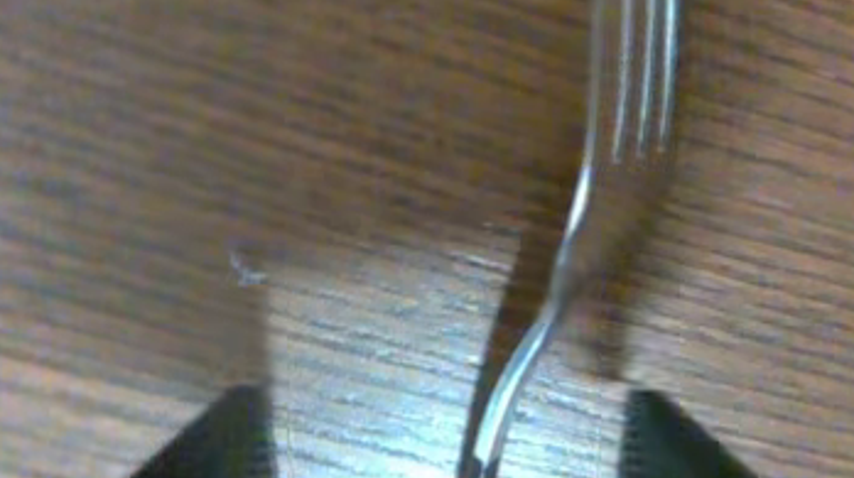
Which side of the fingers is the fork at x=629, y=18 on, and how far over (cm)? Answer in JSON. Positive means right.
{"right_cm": 2.3}
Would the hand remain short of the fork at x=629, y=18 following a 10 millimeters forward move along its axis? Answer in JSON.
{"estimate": true}
